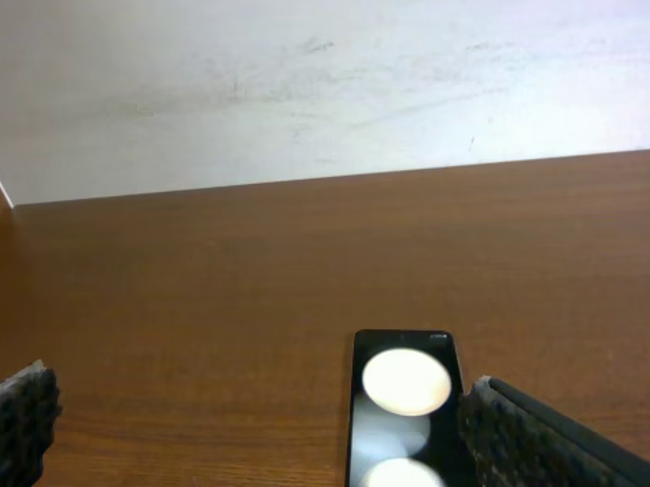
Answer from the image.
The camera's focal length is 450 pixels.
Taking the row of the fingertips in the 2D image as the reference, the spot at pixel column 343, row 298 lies above it.
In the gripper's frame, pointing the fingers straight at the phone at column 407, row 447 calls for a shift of 8.1 cm right and 15.0 cm down.
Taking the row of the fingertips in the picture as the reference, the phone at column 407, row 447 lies below it.
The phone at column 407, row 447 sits 20.2 cm from the gripper's fingertips.
